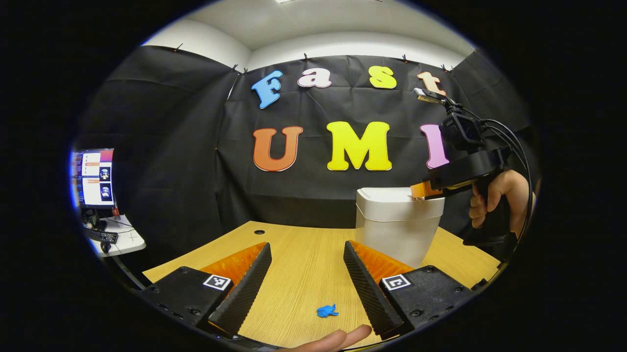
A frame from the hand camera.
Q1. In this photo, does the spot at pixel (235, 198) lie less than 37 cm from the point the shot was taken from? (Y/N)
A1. N

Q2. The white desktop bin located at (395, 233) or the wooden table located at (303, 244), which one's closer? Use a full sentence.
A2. Weighing the wooden table located at (303, 244) against the white desktop bin located at (395, 233) for camera distance, the nearer is the white desktop bin.

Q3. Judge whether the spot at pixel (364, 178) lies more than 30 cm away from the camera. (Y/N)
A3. Y

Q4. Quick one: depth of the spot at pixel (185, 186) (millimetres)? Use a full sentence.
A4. The distance between the lens and the spot at pixel (185, 186) is 755 mm.

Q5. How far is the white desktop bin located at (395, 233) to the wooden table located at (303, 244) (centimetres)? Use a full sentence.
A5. A string stretched from the white desktop bin located at (395, 233) to the wooden table located at (303, 244) would measure 37.4 cm.

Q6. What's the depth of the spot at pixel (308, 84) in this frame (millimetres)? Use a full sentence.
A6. The estimated depth of the spot at pixel (308, 84) from the camera is 901 mm.

